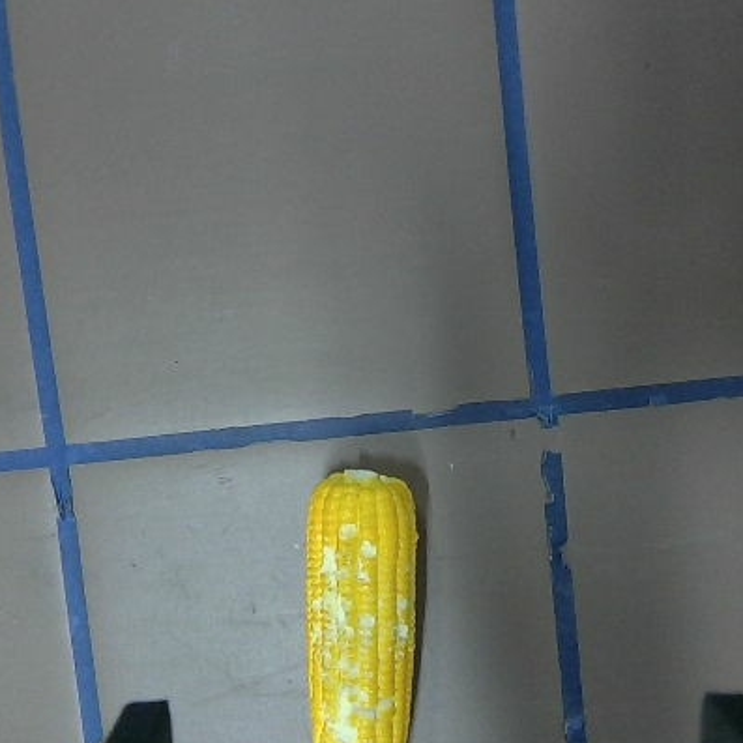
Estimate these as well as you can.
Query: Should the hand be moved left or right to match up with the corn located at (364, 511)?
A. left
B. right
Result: A
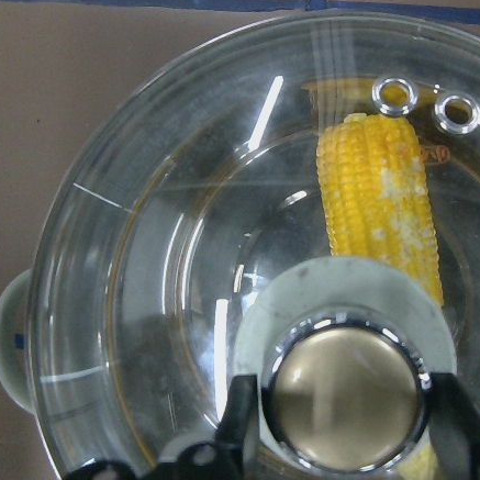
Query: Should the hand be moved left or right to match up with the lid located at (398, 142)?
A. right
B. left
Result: A
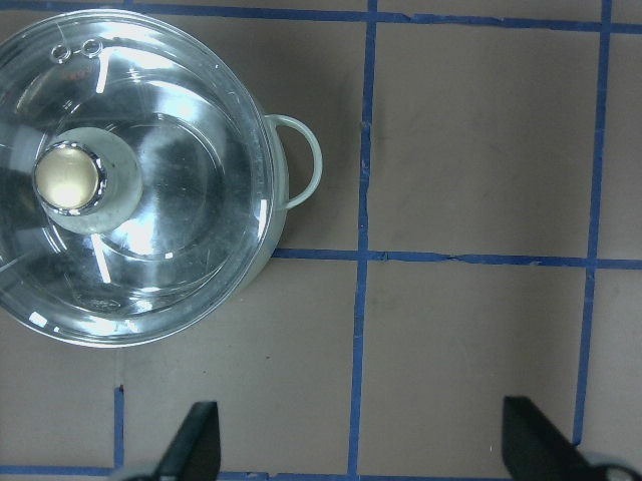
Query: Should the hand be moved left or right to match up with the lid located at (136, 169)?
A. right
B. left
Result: B
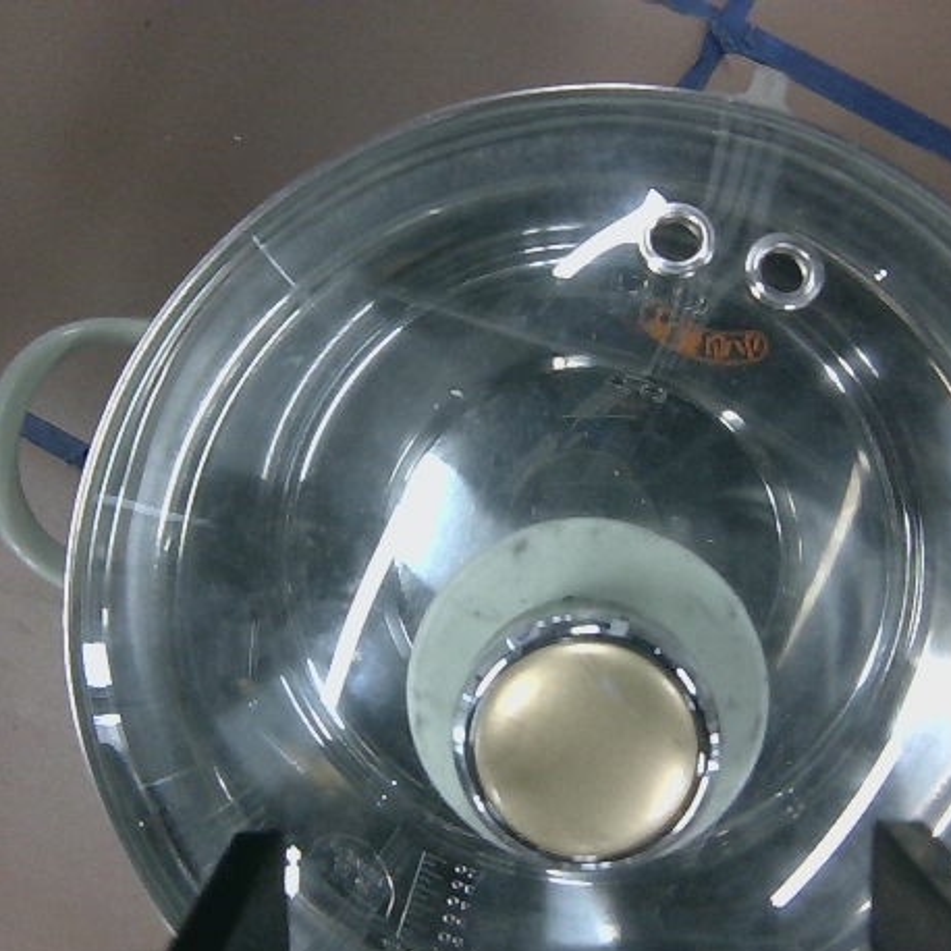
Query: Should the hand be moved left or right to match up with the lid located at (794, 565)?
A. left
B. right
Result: B
